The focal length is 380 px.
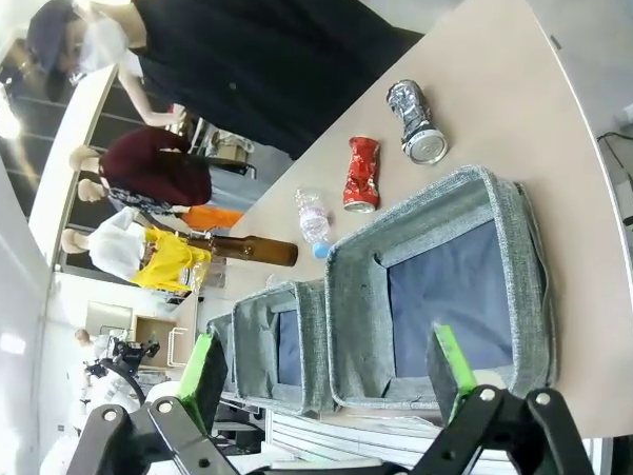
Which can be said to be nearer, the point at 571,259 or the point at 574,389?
the point at 574,389

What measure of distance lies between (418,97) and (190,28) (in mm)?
521

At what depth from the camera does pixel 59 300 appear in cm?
434.4

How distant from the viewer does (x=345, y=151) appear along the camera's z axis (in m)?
0.73

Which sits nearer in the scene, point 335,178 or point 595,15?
point 335,178

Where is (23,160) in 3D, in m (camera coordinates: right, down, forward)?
(-3.888, -1.028, 3.946)

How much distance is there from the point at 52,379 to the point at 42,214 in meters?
2.23

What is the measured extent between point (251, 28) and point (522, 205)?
65.6 cm

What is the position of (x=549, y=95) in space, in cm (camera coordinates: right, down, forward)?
(26.3, -16.1, 35.4)

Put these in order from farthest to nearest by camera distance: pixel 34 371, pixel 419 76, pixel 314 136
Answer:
1. pixel 34 371
2. pixel 314 136
3. pixel 419 76

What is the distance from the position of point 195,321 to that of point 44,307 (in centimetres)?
346.7

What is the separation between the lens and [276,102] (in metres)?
0.84

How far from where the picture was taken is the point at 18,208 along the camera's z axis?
292.1 cm

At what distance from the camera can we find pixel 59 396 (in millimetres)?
4037

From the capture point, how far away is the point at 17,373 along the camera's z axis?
130.70 inches

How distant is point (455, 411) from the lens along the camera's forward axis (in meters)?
0.10

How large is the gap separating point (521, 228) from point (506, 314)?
101 mm

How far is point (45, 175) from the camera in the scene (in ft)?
13.57

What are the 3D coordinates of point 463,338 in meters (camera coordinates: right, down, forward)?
(0.168, 0.115, 0.404)

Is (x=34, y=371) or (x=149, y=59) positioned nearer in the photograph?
(x=149, y=59)

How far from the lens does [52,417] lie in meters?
3.90

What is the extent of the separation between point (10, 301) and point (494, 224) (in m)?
4.38

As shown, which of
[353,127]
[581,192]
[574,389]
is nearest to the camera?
[574,389]
